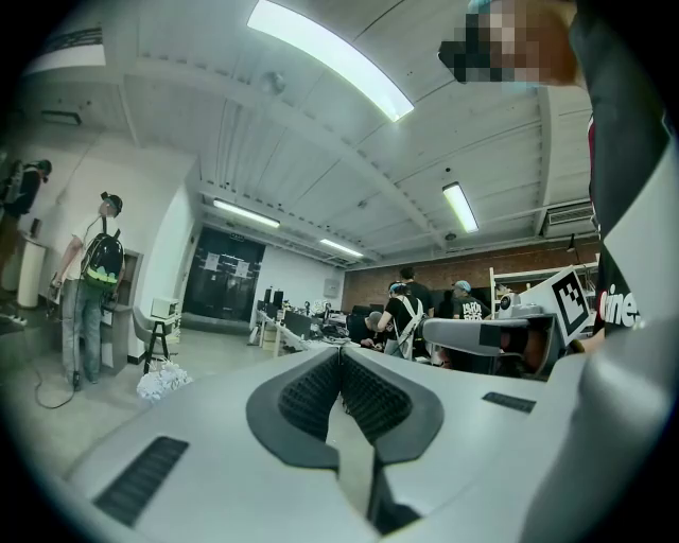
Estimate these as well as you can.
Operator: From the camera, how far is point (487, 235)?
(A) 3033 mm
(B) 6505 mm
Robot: A
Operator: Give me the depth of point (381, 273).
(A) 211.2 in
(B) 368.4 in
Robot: A
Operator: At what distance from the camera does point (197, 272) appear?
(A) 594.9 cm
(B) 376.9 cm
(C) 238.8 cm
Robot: B
